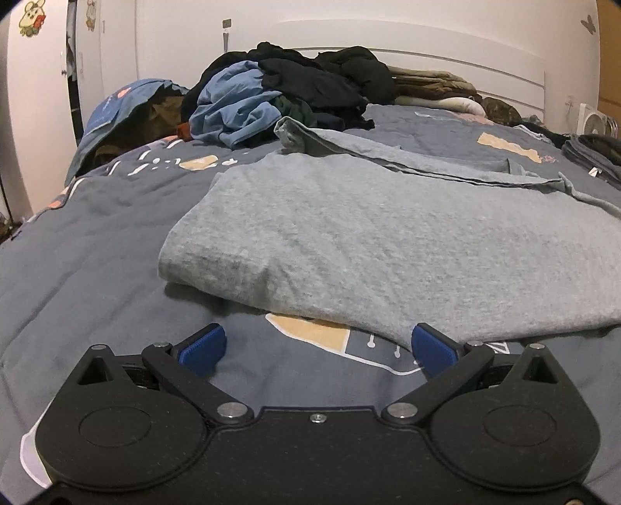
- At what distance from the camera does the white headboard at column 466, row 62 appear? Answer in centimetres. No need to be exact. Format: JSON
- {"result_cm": 118}
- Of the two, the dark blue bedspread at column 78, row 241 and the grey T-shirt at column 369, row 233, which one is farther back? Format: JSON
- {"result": "dark blue bedspread"}
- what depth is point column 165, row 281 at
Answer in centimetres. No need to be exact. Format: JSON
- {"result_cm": 17}
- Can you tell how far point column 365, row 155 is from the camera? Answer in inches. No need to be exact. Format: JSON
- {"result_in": 13}
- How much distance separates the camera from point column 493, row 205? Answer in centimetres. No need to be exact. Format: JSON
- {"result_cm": 22}
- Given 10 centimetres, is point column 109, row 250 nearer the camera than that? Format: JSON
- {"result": false}
